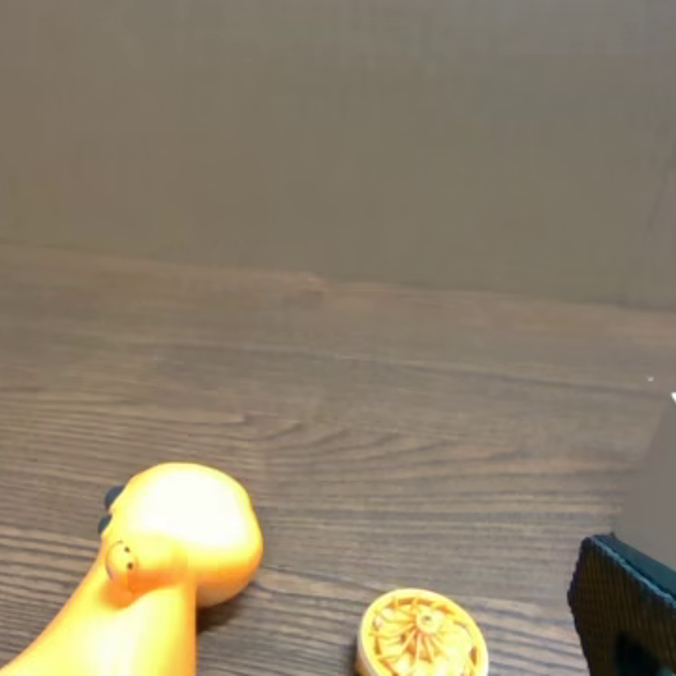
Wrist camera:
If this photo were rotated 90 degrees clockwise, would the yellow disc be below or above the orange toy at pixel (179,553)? below
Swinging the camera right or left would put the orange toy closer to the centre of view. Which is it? left
